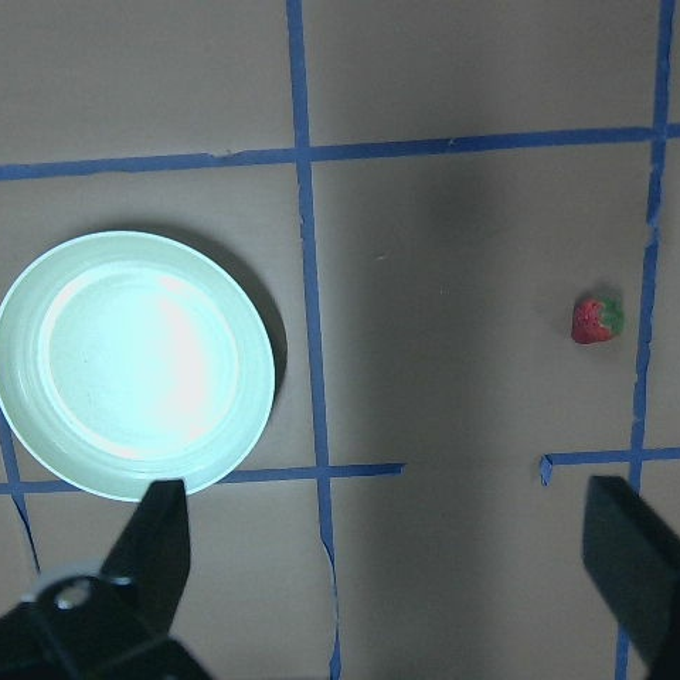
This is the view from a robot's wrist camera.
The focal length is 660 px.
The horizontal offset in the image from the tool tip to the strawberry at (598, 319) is 15.8 cm right.
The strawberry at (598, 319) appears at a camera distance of 44.5 cm.
